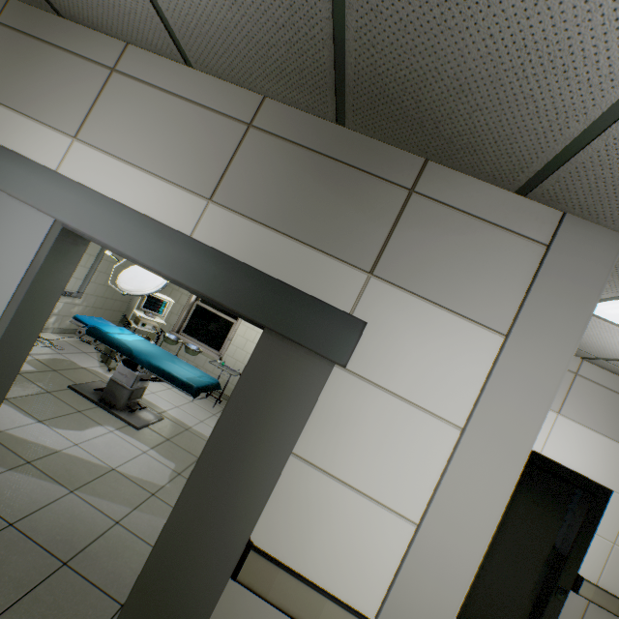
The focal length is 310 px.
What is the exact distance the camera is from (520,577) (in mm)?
3482

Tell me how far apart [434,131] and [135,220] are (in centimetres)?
159

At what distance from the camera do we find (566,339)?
57.6 inches

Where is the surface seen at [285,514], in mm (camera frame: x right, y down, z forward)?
(-118, 1018, 1540)

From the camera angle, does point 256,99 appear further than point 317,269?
Yes

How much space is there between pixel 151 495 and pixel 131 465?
1.56 feet

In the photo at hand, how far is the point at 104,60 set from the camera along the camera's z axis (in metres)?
1.96

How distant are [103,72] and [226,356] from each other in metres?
5.48

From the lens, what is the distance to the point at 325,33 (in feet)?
4.04

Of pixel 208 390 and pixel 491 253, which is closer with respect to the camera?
pixel 491 253

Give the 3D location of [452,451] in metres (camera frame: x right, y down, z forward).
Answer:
(0.68, 0.68, 1.48)

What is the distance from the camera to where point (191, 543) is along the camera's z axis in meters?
1.50

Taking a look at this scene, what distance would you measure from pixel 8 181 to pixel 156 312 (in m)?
4.06

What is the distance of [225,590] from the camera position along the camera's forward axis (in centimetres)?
153

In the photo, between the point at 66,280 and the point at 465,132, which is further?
the point at 66,280

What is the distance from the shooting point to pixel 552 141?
121 cm

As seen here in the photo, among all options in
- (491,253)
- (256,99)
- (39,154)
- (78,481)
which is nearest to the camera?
(491,253)

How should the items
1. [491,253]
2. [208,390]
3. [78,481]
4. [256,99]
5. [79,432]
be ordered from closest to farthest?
[491,253], [256,99], [78,481], [79,432], [208,390]

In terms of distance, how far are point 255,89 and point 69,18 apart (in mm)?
1394

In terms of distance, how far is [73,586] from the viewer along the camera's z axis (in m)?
2.04

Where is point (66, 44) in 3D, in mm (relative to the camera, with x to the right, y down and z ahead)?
(-1580, -1718, 2010)

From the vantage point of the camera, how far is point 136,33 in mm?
1796

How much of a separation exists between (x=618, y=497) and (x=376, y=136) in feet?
14.9
